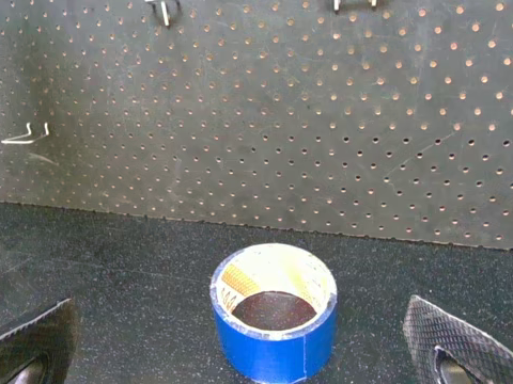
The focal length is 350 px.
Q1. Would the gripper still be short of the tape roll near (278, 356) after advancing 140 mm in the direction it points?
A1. No.

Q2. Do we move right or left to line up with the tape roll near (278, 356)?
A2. Right.

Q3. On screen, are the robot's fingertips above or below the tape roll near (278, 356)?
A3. Above.

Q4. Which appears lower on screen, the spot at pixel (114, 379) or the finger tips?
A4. The spot at pixel (114, 379).

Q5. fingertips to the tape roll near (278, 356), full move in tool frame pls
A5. 22 mm right, 123 mm down and 75 mm forward.

